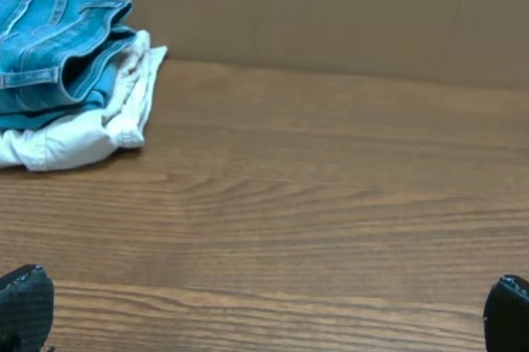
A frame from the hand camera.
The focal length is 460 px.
Operator: how much further does the gripper need to advance to be level with the cloth at <78, 140>
[1] 0.49 meters
[2] 0.26 meters
Robot: 2
Operator: What lateral offset do the fingertips have to make up to be aligned with the cloth at <78, 140>?
[1] right by 0.16 meters
[2] left by 0.16 meters
Robot: 2
